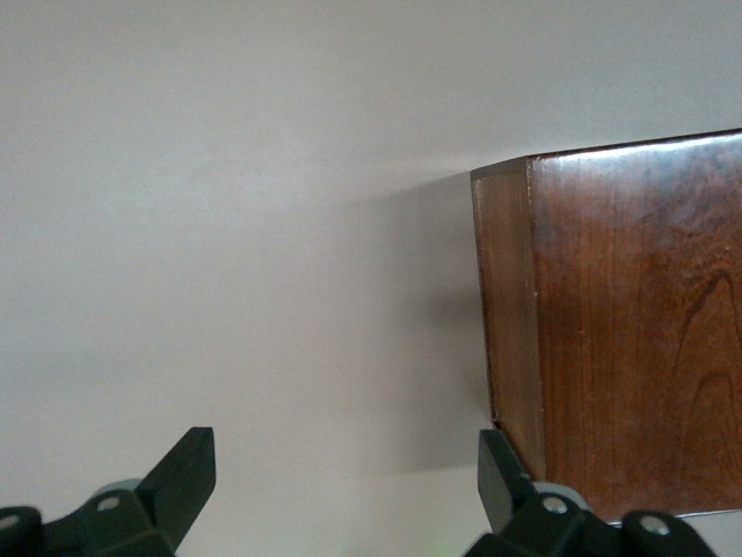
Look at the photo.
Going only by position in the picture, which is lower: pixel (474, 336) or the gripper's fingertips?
The gripper's fingertips are lower in the picture.
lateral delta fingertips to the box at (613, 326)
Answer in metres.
Maybe 0.216 m to the right.
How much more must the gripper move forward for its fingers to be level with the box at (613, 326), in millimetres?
The box at (613, 326) is 222 mm ahead.
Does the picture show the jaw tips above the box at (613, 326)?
No.
